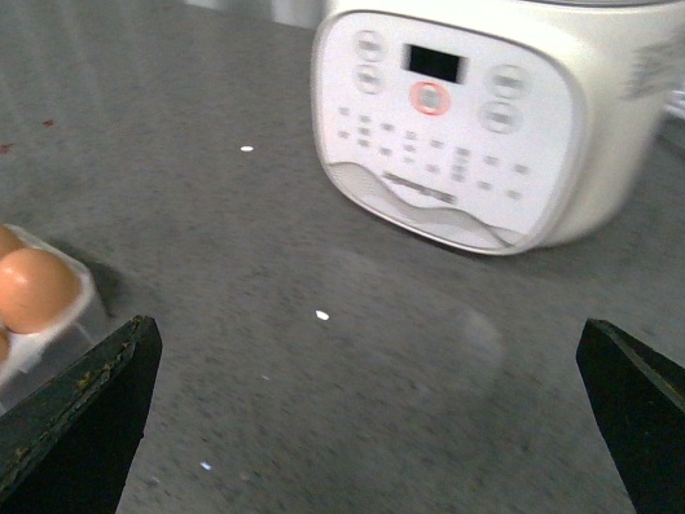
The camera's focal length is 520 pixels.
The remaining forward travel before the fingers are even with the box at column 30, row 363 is 11.3 centimeters.
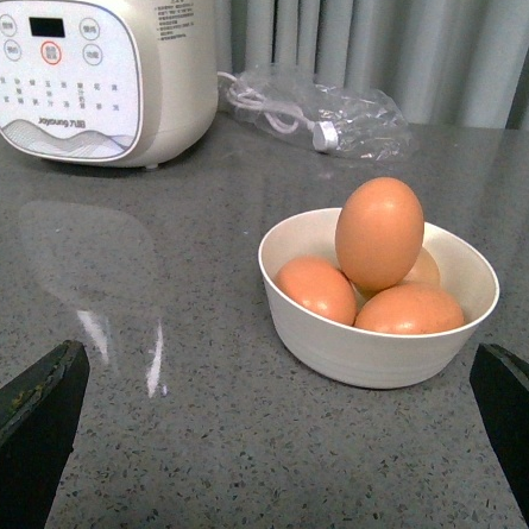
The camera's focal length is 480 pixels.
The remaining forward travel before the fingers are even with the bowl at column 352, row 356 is 8.4 centimeters.
